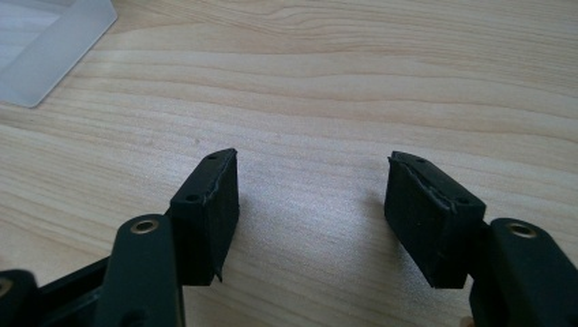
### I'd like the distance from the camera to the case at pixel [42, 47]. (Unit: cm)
Roughly 12.6 cm.

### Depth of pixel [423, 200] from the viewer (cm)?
Looks like 7.4 cm.

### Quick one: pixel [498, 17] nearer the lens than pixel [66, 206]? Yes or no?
no

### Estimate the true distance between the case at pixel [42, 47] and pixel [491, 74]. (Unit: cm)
roughly 20.5 cm

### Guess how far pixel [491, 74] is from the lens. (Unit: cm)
About 14.4 cm from the camera.

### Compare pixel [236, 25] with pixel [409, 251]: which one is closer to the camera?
Pixel [409, 251] is nearer.

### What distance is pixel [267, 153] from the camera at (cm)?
About 12.0 cm from the camera.

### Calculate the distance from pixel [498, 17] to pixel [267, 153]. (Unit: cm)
My estimate is 15.6 cm.

